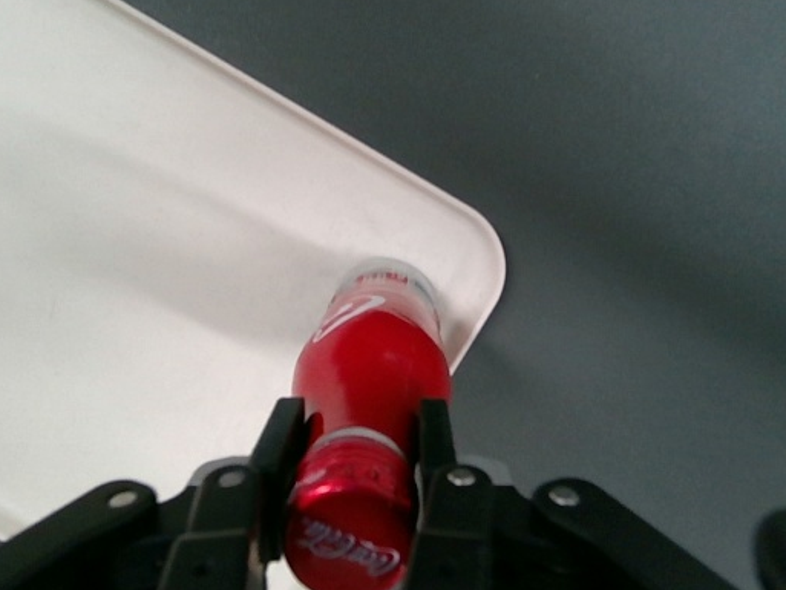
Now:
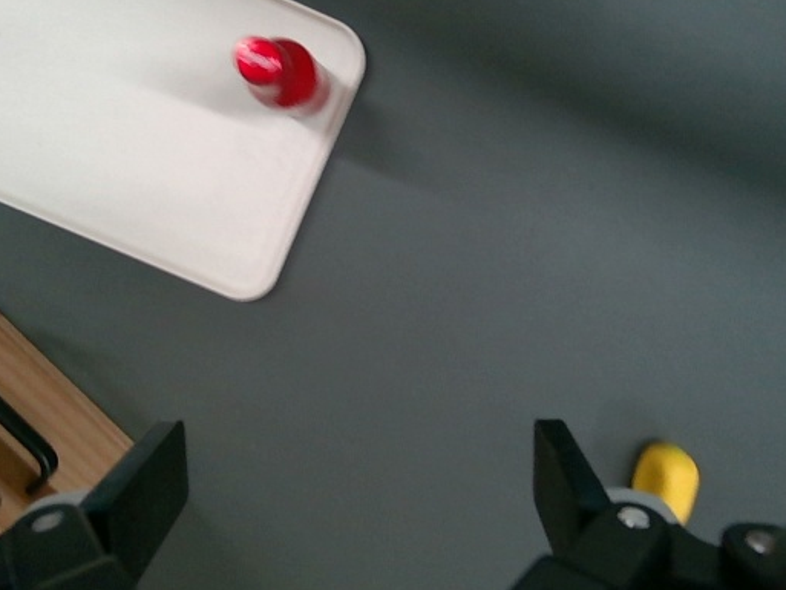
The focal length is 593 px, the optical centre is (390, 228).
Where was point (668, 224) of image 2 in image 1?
out of view
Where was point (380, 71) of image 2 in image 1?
[528, 295]
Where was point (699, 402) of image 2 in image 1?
out of view
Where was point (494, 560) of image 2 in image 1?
out of view
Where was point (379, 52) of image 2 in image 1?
[530, 264]
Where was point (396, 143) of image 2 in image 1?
[537, 418]
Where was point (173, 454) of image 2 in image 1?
on the gripper
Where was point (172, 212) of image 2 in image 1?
hidden
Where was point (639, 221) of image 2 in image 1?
out of view
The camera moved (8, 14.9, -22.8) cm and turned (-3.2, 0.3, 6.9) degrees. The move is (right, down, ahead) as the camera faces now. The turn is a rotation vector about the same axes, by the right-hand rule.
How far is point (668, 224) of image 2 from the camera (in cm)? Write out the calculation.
Same point in image 1: out of view, so can't triangulate
Depth by eye ~ 55.5 cm
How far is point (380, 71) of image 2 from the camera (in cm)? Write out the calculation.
Same point in image 1: (528, 295)
Lens distortion: small
Corrected for the turn = (528, 295) rotated by (3.2, -0.3, -6.9) degrees = (529, 245)
Disparity in y = 245 - 71 = 174 px
Pixels from centre = 245 - 228 = 17 px
Depth = (focal length * move down - pixels from centre * move ahead) / disparity = (593 * 14.9 - 17 * (-22.8)) / 174 = (8835.7 - (-387.6)) / 174 = 9223.3 / 174 = 53.0 cm
